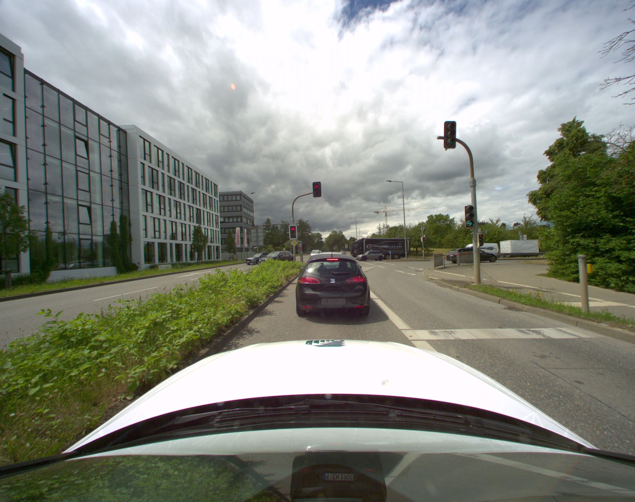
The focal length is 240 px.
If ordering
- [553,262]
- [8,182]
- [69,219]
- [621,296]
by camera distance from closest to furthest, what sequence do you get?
1. [621,296]
2. [553,262]
3. [8,182]
4. [69,219]

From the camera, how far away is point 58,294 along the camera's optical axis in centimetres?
986

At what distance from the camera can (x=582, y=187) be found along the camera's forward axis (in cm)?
1020

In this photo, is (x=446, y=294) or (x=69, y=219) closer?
(x=446, y=294)

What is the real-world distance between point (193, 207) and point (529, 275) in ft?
159

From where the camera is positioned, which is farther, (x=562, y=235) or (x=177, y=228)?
(x=177, y=228)

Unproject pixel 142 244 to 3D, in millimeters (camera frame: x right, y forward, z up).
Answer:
(-23619, 31208, 621)

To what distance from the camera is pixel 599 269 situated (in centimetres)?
877

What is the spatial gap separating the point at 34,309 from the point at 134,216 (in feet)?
96.3

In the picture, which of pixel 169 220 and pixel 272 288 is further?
pixel 169 220

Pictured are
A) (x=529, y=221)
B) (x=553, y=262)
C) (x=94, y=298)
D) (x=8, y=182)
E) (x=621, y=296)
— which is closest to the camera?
(x=621, y=296)

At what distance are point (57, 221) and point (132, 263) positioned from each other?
27.1 ft

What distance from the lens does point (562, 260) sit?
10816 mm

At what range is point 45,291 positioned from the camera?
9934mm

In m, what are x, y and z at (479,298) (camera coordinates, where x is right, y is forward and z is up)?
(4.77, 7.20, -1.46)

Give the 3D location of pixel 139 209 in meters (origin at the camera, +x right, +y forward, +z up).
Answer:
(-23.87, 31.10, 5.21)

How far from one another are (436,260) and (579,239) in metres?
7.97

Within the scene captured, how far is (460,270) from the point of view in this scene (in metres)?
15.5

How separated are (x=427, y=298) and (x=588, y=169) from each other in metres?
8.75

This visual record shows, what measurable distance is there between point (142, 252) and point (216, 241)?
22703 millimetres

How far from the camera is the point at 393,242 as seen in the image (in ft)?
125

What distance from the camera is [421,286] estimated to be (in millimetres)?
9755

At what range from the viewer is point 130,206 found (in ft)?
101
